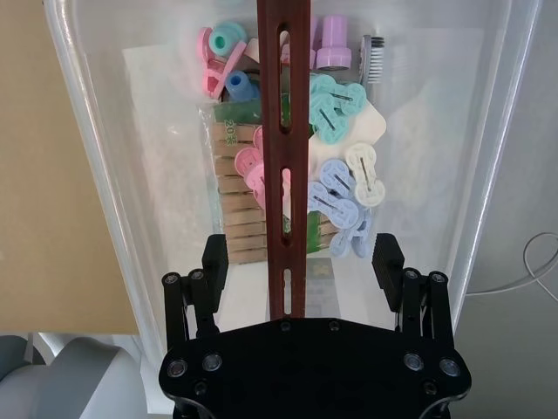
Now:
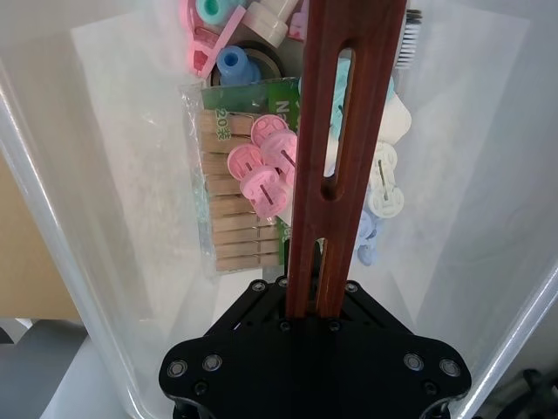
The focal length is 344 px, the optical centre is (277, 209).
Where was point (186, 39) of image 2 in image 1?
[201, 68]
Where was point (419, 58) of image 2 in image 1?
[387, 74]
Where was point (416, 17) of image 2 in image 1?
[380, 43]
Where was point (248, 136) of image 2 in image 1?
[251, 142]
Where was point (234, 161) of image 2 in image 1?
[240, 161]
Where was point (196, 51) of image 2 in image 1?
[209, 77]
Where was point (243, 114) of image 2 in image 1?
[247, 125]
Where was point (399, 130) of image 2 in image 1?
[376, 133]
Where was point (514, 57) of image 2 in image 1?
[465, 69]
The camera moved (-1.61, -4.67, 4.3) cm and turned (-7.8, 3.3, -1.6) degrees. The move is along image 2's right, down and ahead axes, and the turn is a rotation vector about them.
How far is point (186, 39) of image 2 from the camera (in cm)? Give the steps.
Match in image 1: (201, 68)
Lens distortion: small
With the camera's turn undone = (201, 68) rotated by (7.8, -3.3, 1.6) degrees = (179, 4)
Disparity in y = 4 - 39 = -35 px
Pixels from centre = 4 - 209 = -205 px
Depth = (focal length × move down - pixels from centre × move ahead) / disparity = (344 × (-4.67) - (-205) × 4.3) / (-35) = (-1606.48 - (-881.5)) / (-35) = -724.98 / (-35) = 20.7 cm
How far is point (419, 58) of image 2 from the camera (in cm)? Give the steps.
Match in image 1: (387, 74)
Lens distortion: small
With the camera's turn undone = (387, 74) rotated by (7.8, -3.3, 1.6) degrees = (376, 23)
Disparity in x = 376 - 419 = -43 px
Pixels from centre = 376 - 277 = 99 px
Depth = (focal length × move right - pixels from centre × move ahead) / disparity = (344 × (-1.61) - 99 × 4.3) / (-43) = (-553.84 - 425.7) / (-43) = -979.54 / (-43) = 22.8 cm
